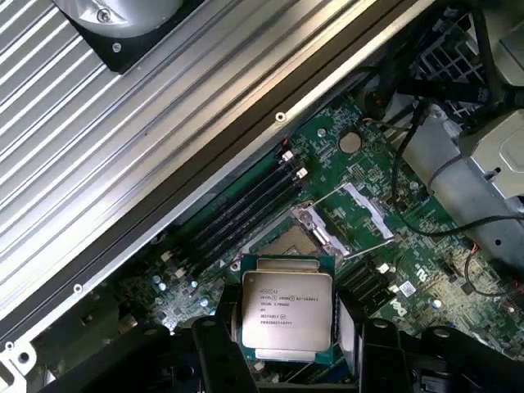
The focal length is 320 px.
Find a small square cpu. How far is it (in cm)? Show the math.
Position in the image: (288, 311)
Endpoints: (286, 360), (288, 255)
Apparent size = √((288 - 286)² + (360 - 255)²) = 105 px
Physical size ≈ 4.4 cm
Distance from the camera = focal length · physical size / apparent size = 320 · 4.4 / 105 = 13.4 cm
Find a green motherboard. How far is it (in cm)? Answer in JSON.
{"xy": [417, 265], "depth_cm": 30.7}
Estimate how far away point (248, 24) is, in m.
0.33
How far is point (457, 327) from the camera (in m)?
0.31
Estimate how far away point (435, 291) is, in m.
0.31
